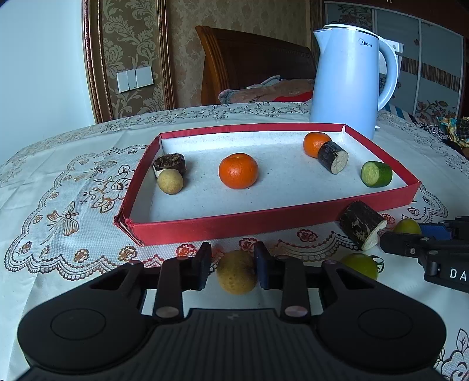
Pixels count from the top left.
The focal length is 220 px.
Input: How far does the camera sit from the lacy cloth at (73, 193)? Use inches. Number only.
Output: 9.9
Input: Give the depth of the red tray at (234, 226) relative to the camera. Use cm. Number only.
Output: 17.6
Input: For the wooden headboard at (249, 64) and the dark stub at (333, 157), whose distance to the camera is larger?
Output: wooden headboard
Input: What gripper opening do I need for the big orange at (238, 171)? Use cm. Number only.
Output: 4.3
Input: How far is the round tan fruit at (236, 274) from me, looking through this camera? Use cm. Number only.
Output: 12.9
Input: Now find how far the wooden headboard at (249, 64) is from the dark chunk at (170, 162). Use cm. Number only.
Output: 130.3
